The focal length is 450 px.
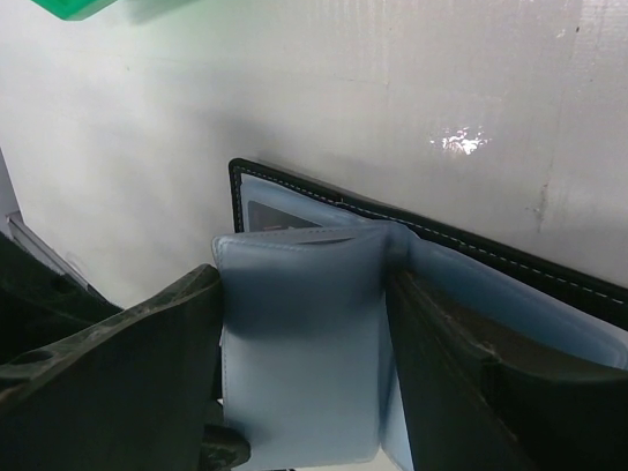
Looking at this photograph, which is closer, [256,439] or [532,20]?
[532,20]

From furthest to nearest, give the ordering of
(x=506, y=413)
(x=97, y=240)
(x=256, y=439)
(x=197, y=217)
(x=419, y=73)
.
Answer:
(x=97, y=240) → (x=197, y=217) → (x=256, y=439) → (x=419, y=73) → (x=506, y=413)

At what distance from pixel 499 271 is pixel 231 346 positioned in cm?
8.3

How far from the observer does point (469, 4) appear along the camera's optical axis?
0.11m

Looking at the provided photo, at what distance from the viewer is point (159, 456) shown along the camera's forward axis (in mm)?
89

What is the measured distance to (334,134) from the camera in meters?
0.15

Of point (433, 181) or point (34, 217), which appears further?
point (34, 217)

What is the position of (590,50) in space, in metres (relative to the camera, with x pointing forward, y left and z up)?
(0.094, -0.059, 0.040)

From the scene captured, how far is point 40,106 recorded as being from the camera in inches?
13.99

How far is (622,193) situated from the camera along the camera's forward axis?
9.9cm

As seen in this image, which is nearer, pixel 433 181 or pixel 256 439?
pixel 433 181

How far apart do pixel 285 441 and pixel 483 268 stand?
93 millimetres

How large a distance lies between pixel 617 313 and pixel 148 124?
223 mm

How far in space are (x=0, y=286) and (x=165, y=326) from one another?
0.322ft

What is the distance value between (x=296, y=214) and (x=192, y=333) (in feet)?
0.23

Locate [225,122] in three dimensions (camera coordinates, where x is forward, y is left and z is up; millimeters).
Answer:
(193, 38, 48)

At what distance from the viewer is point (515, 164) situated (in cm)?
11.4

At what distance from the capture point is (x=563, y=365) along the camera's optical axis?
6.9 centimetres

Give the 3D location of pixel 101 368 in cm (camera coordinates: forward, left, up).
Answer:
(6.6, 3.1, -1.9)

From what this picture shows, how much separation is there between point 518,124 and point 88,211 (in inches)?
13.38

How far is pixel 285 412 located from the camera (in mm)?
157

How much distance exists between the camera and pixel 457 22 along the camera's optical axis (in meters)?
0.11

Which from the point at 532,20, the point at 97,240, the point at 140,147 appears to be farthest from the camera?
the point at 97,240
